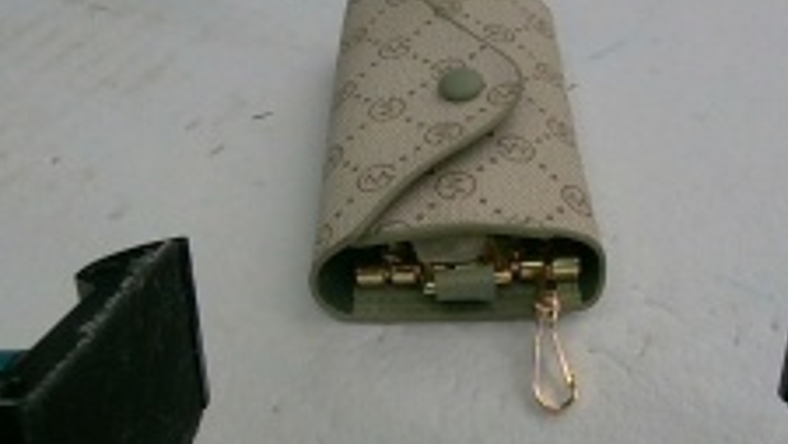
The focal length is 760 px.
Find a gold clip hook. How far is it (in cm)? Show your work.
Position in the image: (544, 305)
Opposite edges: (555, 291), (555, 410)
Size in pixels = 410 - 291 = 119 px
True size ≈ 2.6 cm
Distance = focal length * true size / size in pixels = 760 * 2.6 / 119 = 16.6 cm
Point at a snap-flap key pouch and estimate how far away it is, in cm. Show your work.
Position in the image: (457, 239)
Opposite edges: (328, 169), (589, 200)
Size in pixels = sqrt((589 - 328)^2 + (200 - 169)^2) = 263 px
True size ≈ 5.6 cm
Distance = focal length * true size / size in pixels = 760 * 5.6 / 263 = 16.2 cm
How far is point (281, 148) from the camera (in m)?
0.21
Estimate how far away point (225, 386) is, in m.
0.16
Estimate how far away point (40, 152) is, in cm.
20.9
